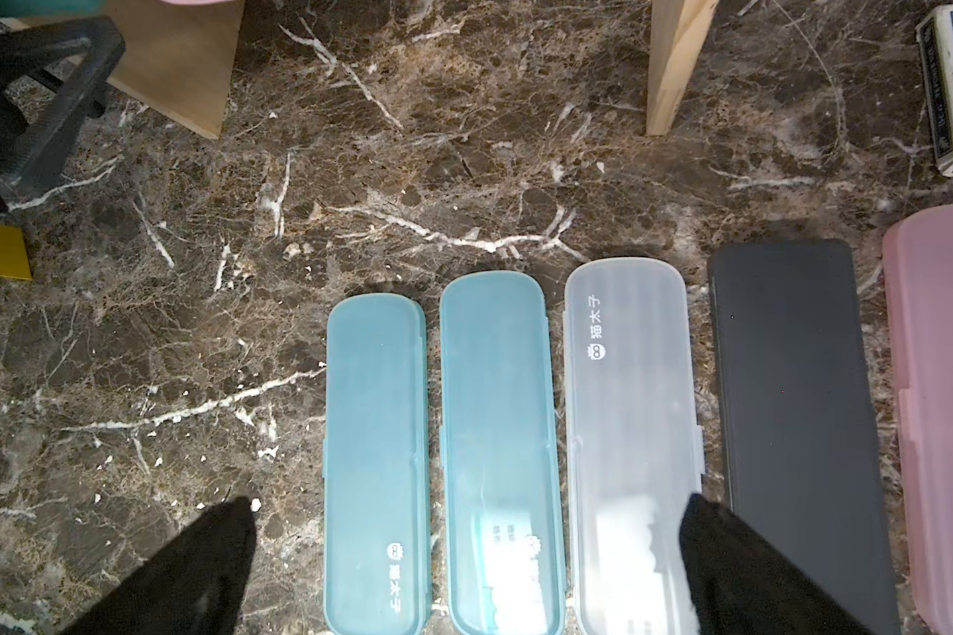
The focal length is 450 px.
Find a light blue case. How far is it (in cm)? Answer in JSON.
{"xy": [504, 534], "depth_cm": 28.5}
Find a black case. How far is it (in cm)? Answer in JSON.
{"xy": [796, 410], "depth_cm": 24.9}
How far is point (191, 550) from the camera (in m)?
0.076
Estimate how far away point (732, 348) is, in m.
0.263
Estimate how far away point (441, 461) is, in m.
0.319
